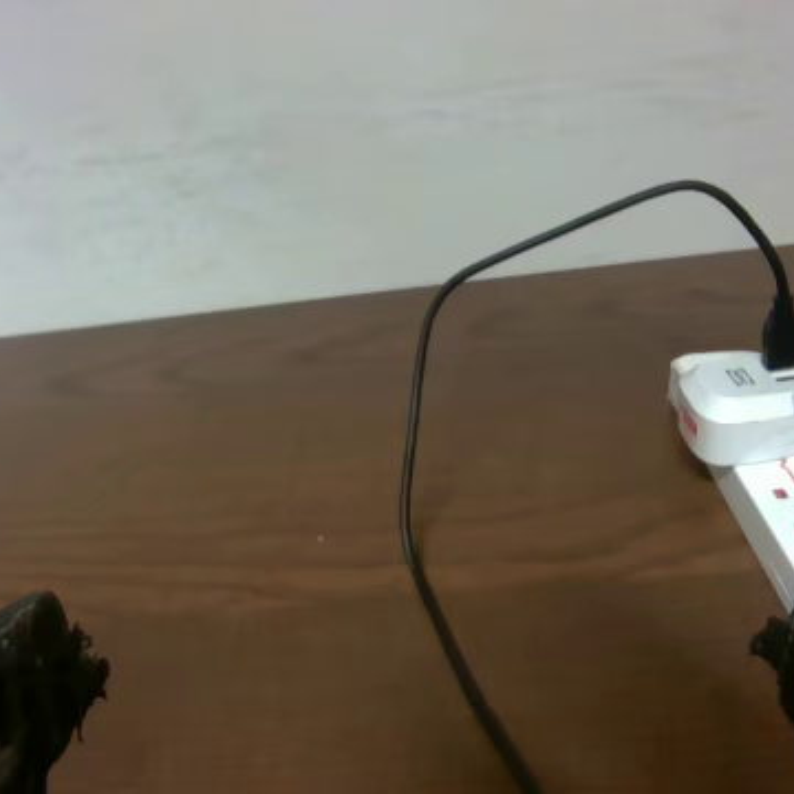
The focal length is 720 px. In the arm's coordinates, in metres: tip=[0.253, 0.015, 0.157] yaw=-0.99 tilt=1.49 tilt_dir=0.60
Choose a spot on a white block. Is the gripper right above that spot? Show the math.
White block: pixel (755, 402)
Going straight down, the gripper lands: below the image
Gap right in the image ≈ 0.137 m
Gap up in the image ≈ 0.215 m
Image right, in the arm's axes = (cos(yaw), sin(yaw)) = (cos(-0.99), sin(-0.99)) = (0.549, -0.836)
Image up, in the arm's axes = (-sin(yaw), cos(yaw)) = (0.836, 0.549)
Move = gap right · image right + gap up · image up = 0.137 · (0.549, -0.836) + 0.215 · (0.836, 0.549) = (0.255, 0.004) m
New position = tip + move = (0.253, 0.015) + (0.255, 0.004) = (0.508, 0.019) m
Length of the move = √(0.255² + 0.004²) = 0.255 m
Lined up (within 0.02 m)? 0.255 ≥ 0.02, so no
